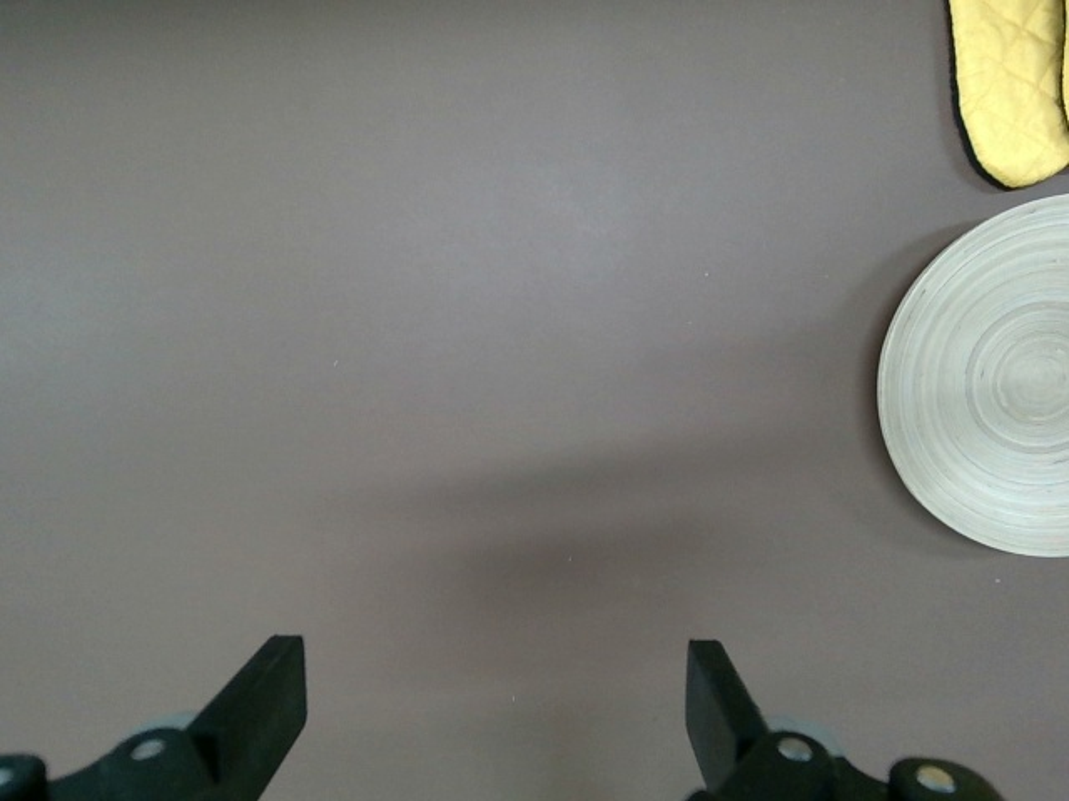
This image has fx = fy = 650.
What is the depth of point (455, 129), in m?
0.546
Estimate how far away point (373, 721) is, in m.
0.617
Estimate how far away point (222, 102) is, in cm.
55.1
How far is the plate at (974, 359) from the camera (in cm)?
55.0
